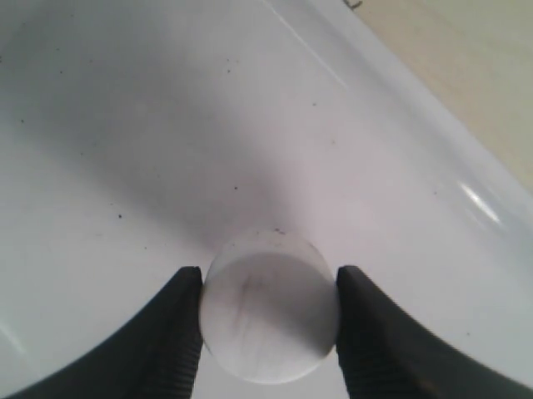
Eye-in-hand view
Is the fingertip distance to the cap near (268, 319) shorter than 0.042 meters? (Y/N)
Y
